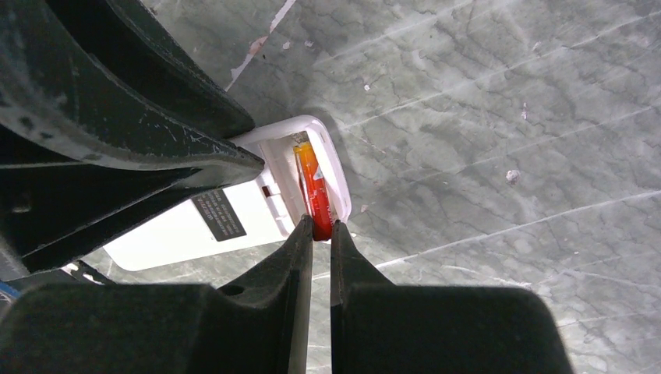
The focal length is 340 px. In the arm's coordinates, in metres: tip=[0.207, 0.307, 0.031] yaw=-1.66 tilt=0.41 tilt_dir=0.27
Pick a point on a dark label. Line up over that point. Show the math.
Dark label: pixel (214, 208)
Where the gripper would land: (331, 202)
Offset right in the image: about -0.052 m
Offset up in the image: about 0.003 m
Image right, in the arm's axes = (cos(yaw), sin(yaw)) = (cos(-1.66), sin(-1.66)) = (-0.089, -0.996)
Image up, in the arm's axes = (-sin(yaw), cos(yaw)) = (0.996, -0.089)
Move = offset right * image right + offset up * image up = -0.052 * (-0.089, -0.996) + 0.003 * (0.996, -0.089) = (0.008, 0.052) m
Goal = tip + move = (0.207, 0.307) + (0.008, 0.052) = (0.215, 0.359) m
Length of the move = sqrt(0.008^2 + 0.052^2) = 0.053 m
Already lined up (within 0.02 m)? 0.053 >= 0.02, so no
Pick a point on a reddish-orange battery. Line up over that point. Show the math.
Reddish-orange battery: pixel (310, 177)
Where the gripper would land: (331, 202)
Offset right in the image: about -0.005 m
Offset up in the image: about 0.023 m
Image right, in the arm's axes = (cos(yaw), sin(yaw)) = (cos(-1.66), sin(-1.66)) = (-0.089, -0.996)
Image up, in the arm's axes = (-sin(yaw), cos(yaw)) = (0.996, -0.089)
Move = offset right * image right + offset up * image up = -0.005 * (-0.089, -0.996) + 0.023 * (0.996, -0.089) = (0.023, 0.003) m
Goal = tip + move = (0.207, 0.307) + (0.023, 0.003) = (0.230, 0.310) m
Length of the move = sqrt(0.023^2 + 0.003^2) = 0.023 m
Already lined up (within 0.02 m)? 0.023 >= 0.02, so no
